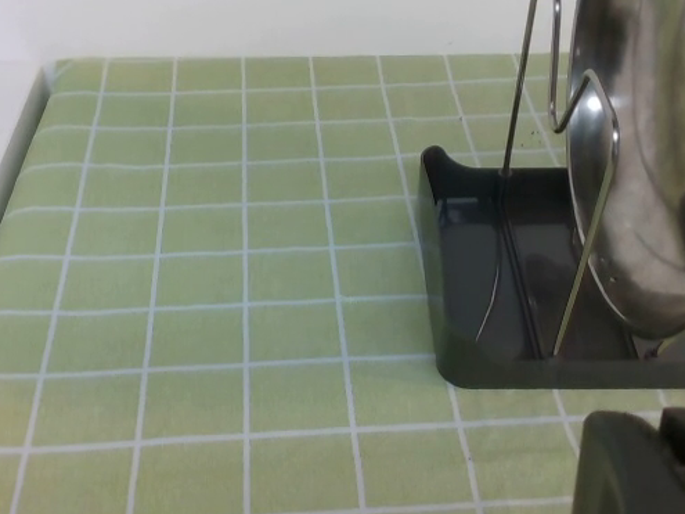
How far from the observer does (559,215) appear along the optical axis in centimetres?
49.2

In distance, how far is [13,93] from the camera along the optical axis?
1.907ft

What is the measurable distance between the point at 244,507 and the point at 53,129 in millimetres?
309

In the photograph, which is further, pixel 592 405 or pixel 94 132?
pixel 94 132

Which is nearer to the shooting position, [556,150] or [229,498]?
[229,498]

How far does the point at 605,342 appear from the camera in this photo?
42.4 cm

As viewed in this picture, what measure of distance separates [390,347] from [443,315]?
4.0 cm

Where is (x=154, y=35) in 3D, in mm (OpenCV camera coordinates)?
(-135, -159, 599)

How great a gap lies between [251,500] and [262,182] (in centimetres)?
21.6

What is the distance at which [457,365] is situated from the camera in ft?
1.28

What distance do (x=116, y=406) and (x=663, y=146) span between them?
0.29 m

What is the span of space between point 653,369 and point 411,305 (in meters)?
0.12

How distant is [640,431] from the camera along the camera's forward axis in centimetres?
10.3

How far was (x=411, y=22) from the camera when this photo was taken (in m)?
0.60

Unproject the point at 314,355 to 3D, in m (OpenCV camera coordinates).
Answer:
(-0.014, 0.049, 0.414)

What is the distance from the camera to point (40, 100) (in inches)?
23.22

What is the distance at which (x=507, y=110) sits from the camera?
56.8 centimetres

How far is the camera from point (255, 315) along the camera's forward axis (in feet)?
1.42

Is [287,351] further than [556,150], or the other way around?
[556,150]

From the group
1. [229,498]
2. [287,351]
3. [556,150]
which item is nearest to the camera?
[229,498]

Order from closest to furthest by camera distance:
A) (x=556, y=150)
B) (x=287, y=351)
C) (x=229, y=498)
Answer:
(x=229, y=498), (x=287, y=351), (x=556, y=150)

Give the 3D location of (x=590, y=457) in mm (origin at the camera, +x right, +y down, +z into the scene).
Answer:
(32, 26, 110)

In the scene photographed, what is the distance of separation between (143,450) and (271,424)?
5.9 cm
